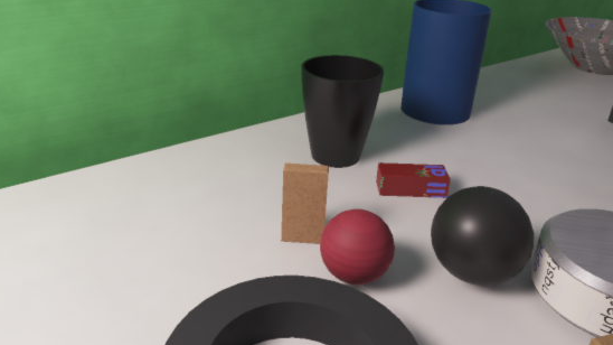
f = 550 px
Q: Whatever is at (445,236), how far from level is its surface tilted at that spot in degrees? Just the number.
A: 77
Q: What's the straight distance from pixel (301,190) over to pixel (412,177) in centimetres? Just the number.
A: 10.4
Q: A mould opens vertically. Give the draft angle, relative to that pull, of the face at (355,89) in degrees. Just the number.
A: 4
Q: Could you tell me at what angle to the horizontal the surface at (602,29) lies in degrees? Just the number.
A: 50
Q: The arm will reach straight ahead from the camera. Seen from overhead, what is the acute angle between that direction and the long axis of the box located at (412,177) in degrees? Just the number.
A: 88
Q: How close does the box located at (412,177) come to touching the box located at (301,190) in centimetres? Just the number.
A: 6.8
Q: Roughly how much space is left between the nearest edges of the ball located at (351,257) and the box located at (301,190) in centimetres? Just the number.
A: 1.2
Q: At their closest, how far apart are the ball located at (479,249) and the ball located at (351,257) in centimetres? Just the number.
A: 2.3
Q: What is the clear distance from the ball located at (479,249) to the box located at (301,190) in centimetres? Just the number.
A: 6.4
